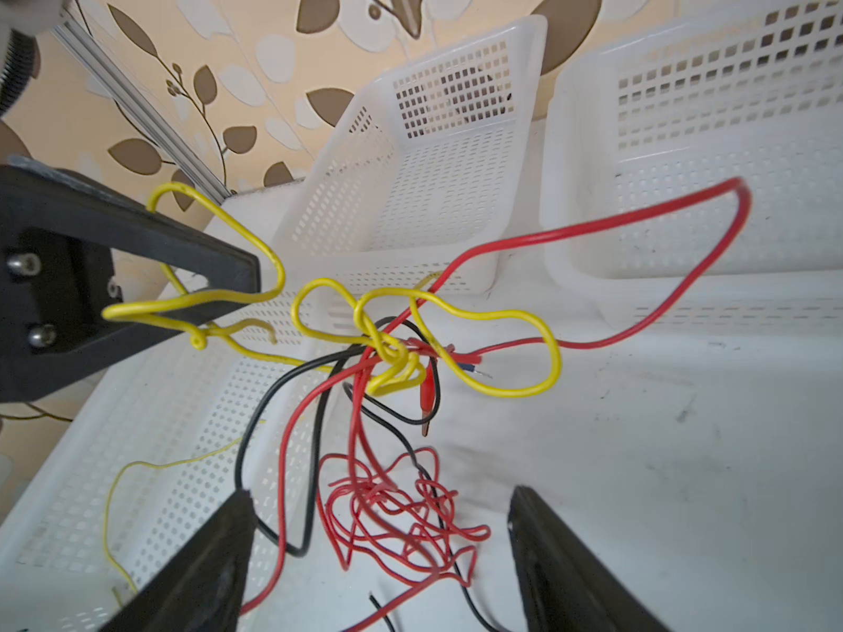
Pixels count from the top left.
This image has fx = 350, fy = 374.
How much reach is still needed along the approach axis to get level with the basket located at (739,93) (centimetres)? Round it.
28 centimeters.
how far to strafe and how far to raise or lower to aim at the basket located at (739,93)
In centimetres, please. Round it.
31 centimeters right / 10 centimeters up.
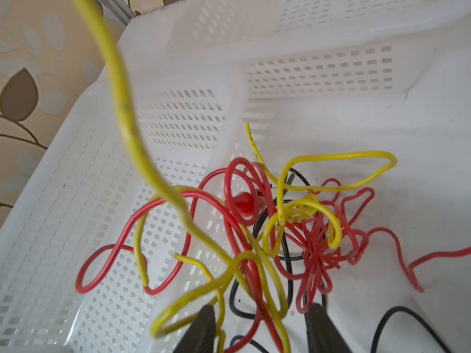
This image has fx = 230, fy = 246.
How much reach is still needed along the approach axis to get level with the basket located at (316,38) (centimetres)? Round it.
12 centimeters.
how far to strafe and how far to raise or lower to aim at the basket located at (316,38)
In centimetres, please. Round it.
4 centimeters right / 10 centimeters up.
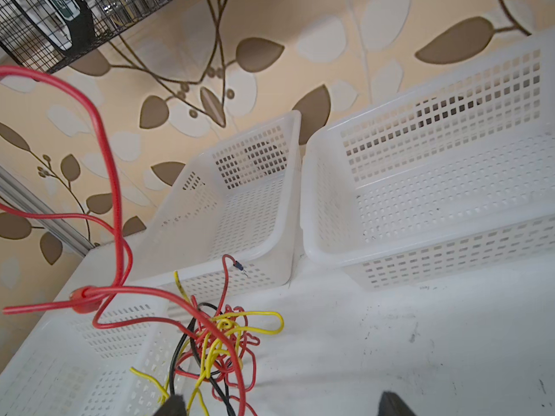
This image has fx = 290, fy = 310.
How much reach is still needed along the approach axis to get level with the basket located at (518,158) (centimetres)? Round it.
31 centimeters.
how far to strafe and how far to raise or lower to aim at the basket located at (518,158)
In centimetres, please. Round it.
31 centimeters right / 2 centimeters up.
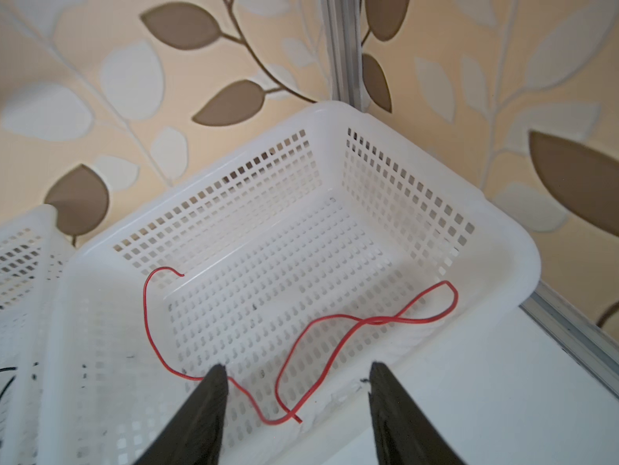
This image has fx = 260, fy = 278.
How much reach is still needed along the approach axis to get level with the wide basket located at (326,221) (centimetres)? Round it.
25 centimeters.
